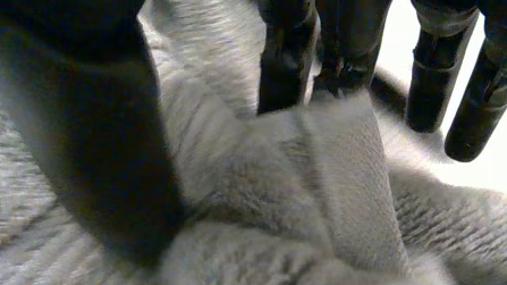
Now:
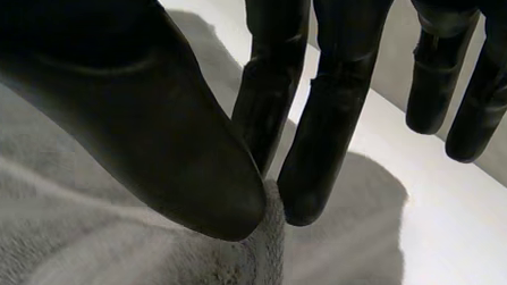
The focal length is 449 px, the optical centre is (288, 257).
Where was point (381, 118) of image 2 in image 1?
[506, 158]
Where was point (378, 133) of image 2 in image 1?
[502, 178]
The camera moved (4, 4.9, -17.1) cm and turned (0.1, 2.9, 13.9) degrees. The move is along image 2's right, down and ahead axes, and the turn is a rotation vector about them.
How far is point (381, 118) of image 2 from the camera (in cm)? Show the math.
Match in image 1: (506, 158)
Lens distortion: small
Without the rotation = (506, 158) rotated by (-0.1, -2.9, -13.9) degrees = (450, 115)
Disparity in x = 450 - 381 = 69 px
Pixels from centre = 450 - 288 = 162 px
Depth = (focal length · move right - pixels from centre · move ahead) / disparity = (449 · 4 - 162 · (-17.1)) / 69 = (1796 - (-2770.2)) / 69 = 4566.2 / 69 = 66.2 cm
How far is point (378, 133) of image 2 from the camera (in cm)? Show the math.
Match in image 1: (502, 178)
Lens distortion: small
Without the rotation = (502, 178) rotated by (-0.1, -2.9, -13.9) degrees = (451, 135)
Disparity in x = 451 - 378 = 73 px
Pixels from centre = 451 - 288 = 163 px
Depth = (focal length · move right - pixels from centre · move ahead) / disparity = (449 · 4 - 163 · (-17.1)) / 73 = (1796 - (-2787.3)) / 73 = 4583.3 / 73 = 62.8 cm
